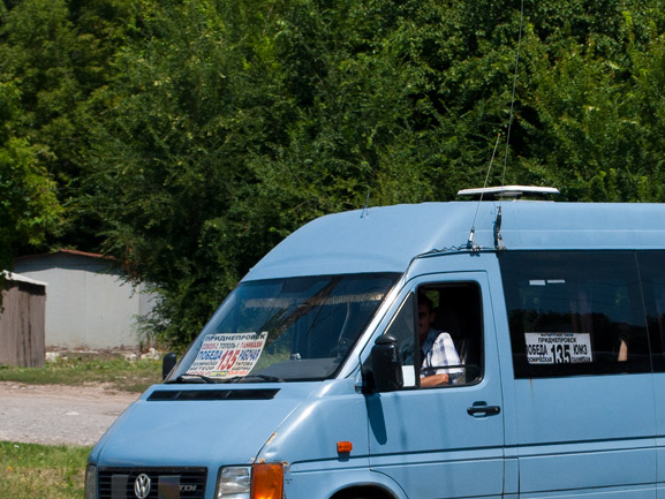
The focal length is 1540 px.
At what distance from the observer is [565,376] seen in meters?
10.7

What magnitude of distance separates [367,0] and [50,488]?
80.6 ft

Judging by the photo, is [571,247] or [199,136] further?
[199,136]

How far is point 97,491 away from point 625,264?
4117 mm

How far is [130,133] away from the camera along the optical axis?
116 ft

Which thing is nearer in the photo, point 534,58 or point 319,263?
point 319,263

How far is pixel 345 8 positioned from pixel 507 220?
2552cm

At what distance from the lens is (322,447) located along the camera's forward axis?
9.53 meters

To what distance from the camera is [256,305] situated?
10.7 meters

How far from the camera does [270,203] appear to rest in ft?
108

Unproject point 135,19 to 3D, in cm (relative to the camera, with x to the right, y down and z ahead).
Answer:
(-637, -748, 5059)

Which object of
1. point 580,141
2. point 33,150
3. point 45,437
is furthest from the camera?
point 33,150

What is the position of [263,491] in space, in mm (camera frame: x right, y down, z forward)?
(-412, 1454, 9349)

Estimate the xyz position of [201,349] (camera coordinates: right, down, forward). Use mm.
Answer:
(-890, 682, 10617)

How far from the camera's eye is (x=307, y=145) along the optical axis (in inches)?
1317

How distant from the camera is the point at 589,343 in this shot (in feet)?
35.8

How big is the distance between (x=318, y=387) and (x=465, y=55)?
2828 cm

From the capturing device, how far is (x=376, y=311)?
10.1 m

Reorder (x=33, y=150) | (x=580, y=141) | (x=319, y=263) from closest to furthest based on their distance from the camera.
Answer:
(x=319, y=263) → (x=580, y=141) → (x=33, y=150)

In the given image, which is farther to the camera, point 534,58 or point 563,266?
point 534,58

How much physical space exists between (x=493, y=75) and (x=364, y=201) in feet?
16.9

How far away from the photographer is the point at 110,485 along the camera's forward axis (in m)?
9.96

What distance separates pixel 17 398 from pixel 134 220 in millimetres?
7458
